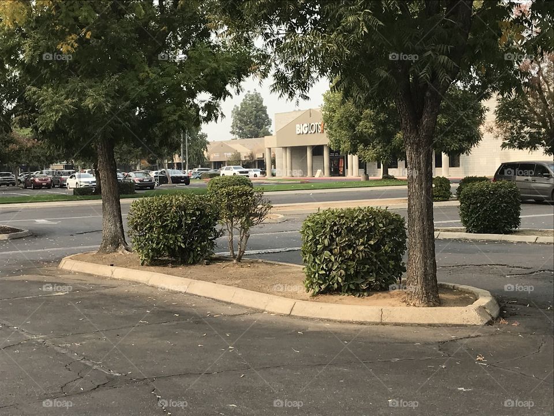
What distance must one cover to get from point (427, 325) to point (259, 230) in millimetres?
11032

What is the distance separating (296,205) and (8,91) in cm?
1477

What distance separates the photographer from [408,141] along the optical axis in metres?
7.92

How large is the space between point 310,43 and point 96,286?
5.25m

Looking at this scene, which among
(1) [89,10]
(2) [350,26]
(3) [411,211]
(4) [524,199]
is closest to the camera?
(2) [350,26]

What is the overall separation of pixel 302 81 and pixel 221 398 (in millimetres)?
4401

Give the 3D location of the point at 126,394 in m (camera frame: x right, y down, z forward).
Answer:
(-1.19, 1.47, 5.02)

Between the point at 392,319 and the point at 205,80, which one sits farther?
the point at 205,80

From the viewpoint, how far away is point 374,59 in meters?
7.60

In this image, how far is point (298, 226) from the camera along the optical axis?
62.3ft

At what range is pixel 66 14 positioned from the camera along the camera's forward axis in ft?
35.0

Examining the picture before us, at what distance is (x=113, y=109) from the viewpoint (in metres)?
11.4

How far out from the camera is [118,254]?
12484mm

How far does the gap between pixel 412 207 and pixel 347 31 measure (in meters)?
2.34

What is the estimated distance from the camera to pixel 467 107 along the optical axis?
120 ft

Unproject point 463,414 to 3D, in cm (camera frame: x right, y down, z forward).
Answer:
(138, 152, 468)

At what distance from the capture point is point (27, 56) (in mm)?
11164

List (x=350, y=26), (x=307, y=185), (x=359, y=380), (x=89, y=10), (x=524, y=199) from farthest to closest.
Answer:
(x=307, y=185), (x=524, y=199), (x=89, y=10), (x=350, y=26), (x=359, y=380)

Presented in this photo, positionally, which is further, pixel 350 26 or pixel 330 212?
pixel 330 212

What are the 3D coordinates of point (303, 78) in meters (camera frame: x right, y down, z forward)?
(0.33, -1.60, 7.86)

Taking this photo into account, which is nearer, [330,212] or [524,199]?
[330,212]

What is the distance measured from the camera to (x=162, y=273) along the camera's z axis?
10.2 metres

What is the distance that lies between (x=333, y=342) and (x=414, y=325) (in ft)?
4.02
